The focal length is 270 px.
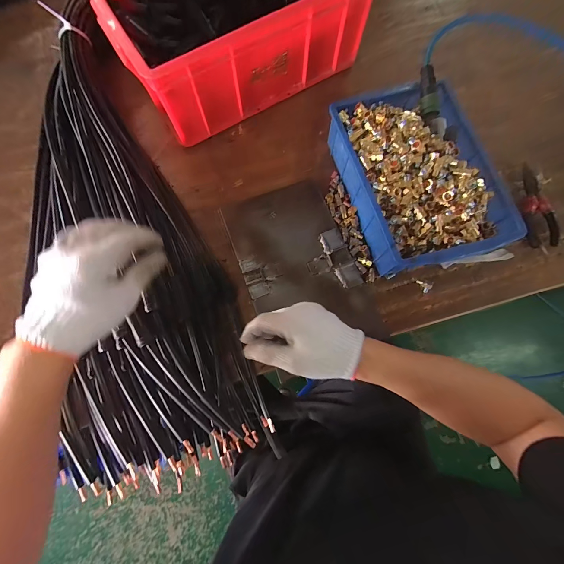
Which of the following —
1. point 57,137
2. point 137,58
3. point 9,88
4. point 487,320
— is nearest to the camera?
point 137,58

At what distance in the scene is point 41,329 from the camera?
9.74 inches

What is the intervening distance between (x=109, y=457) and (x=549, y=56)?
107.2 cm

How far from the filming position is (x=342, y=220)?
46.9 centimetres

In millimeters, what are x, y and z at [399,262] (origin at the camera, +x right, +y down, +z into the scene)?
(160, -26, 373)

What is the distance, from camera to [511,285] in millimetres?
456

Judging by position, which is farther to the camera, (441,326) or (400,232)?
(441,326)

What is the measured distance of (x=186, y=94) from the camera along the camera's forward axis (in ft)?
1.391

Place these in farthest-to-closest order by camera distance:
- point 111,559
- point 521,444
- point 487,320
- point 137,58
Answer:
point 487,320 > point 111,559 > point 137,58 > point 521,444

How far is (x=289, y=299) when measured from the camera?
430mm

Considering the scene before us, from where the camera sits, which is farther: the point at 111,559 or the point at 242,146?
the point at 111,559

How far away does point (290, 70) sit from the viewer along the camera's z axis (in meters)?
0.495

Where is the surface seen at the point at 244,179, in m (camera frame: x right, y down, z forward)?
(-0.067, -0.184, 0.494)

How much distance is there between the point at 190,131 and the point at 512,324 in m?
1.506

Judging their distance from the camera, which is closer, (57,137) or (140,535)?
(57,137)

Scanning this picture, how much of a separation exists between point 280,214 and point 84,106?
38.7 centimetres

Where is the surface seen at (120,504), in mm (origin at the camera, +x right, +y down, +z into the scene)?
(-618, 853, 1048)

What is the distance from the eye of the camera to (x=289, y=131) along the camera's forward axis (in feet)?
1.706

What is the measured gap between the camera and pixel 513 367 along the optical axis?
1.166m

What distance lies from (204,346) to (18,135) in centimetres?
53.5

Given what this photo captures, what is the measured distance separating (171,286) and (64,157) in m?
0.310

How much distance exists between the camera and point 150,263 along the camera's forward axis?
1.018 feet

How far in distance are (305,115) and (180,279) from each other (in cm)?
39.7
